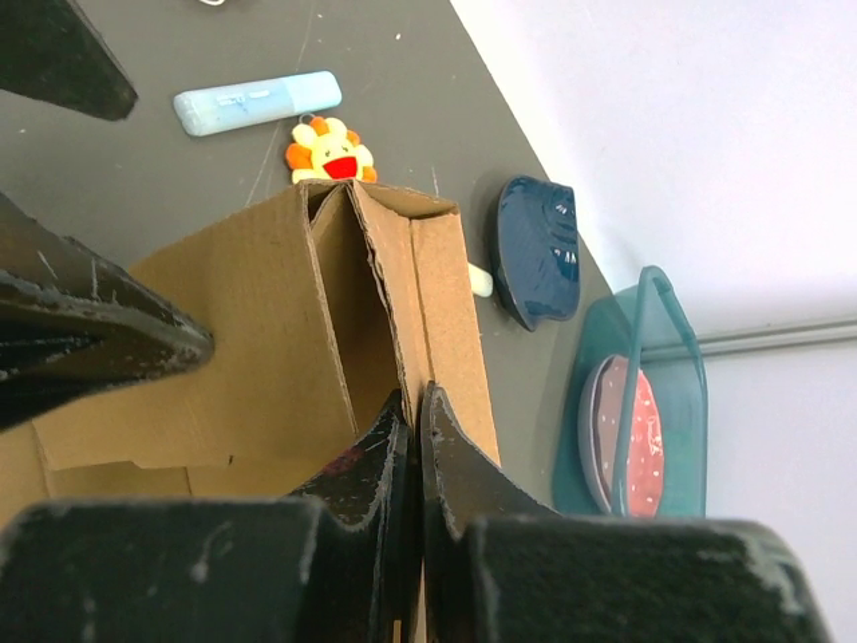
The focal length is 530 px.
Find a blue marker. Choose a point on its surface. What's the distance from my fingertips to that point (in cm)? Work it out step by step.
Where the fingertips would meet: at (415, 397), depth ≈ 14.9 cm
Blue marker: at (212, 110), depth ≈ 28.8 cm
Ahead = object depth − fingertip depth = 28.8 − 14.9 = 13.9 cm
Right of the fingertips ≈ -11.6 cm
Down from the fingertips ≈ -13.9 cm
Total distance = √(ahead² + right² + down²) = √(13.9² + (-11.6)² + (-13.9)²) = 22.8 cm
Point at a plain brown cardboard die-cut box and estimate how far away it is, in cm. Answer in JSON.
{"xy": [328, 288], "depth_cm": 12.4}
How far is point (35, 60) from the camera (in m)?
0.140
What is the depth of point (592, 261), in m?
0.706
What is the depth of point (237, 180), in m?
0.308
